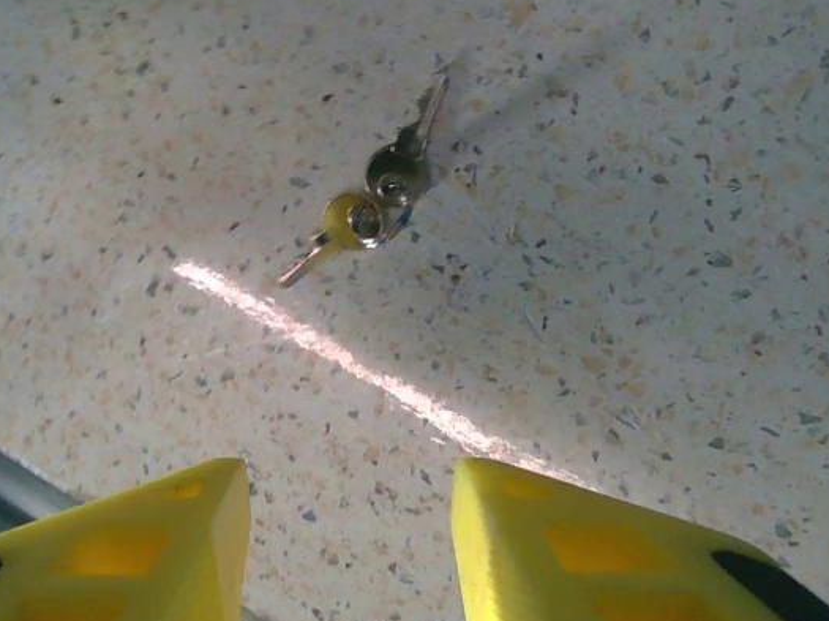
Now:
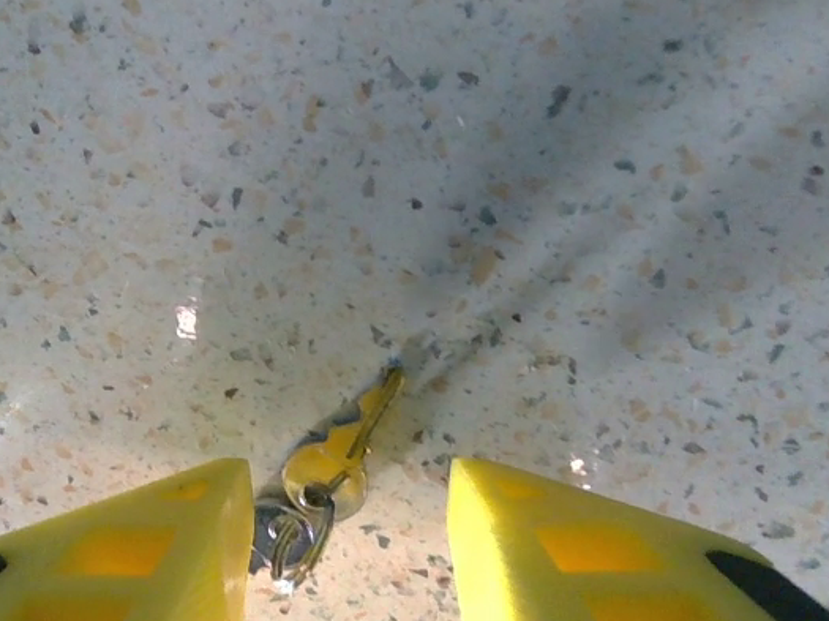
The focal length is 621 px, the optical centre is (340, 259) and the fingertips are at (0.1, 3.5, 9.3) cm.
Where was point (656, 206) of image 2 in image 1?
out of view
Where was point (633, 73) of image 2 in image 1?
out of view
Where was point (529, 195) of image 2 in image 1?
out of view
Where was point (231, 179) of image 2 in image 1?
out of view
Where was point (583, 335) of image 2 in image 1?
[586, 75]
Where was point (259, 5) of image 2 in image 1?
out of view
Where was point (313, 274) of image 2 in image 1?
[402, 10]
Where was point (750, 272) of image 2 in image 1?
[712, 36]
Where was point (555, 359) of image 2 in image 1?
[563, 92]
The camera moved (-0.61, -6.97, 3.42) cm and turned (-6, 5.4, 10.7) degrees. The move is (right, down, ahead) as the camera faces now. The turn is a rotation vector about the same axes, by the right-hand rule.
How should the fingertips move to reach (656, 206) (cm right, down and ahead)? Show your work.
Same point in image 1: out of view, so can't triangulate
Estimated depth ≈ 8.4 cm
Right of the camera = (x − centre x) × depth ÷ focal length = (656 − 340) × 8.4 ÷ 621 = 4.3 cm
Down from the camera = (y − centre y) × depth ÷ focal length = (206 − 259) × 8.4 ÷ 621 = -0.7 cm
Offset = (right, down, depth) − fingertips = (4.3, -0.7, 8.4) − (0.1, 3.5, 9.3) = (4.2, -4.2, -0.9) cm
Between the fingers? no
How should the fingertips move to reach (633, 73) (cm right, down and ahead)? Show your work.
Same point in image 1: out of view, so can't triangulate
Estimated depth ≈ 8.0 cm
Right of the camera = (x − centre x) × depth ÷ focal length = (633 − 340) × 8.0 ÷ 621 = 3.8 cm
Down from the camera = (y − centre y) × depth ÷ focal length = (73 − 259) × 8.0 ÷ 621 = -2.4 cm
Offset = (right, down, depth) − fingertips = (3.8, -2.4, 8.0) − (0.1, 3.5, 9.3) = (3.7, -5.9, -1.3) cm
Between the fingers? no
